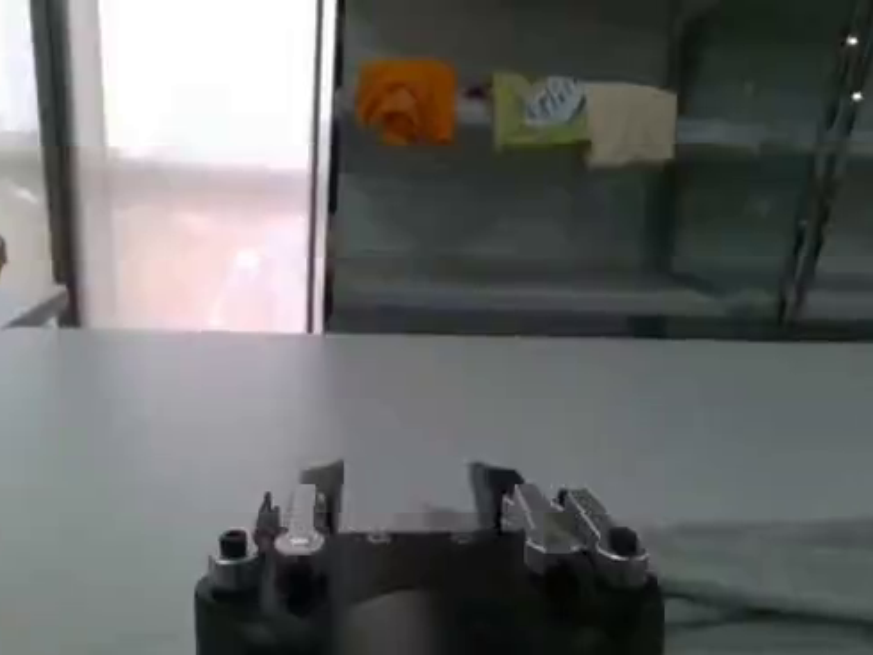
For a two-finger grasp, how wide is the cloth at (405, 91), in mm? 183 mm
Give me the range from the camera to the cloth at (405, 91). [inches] 41.8 in
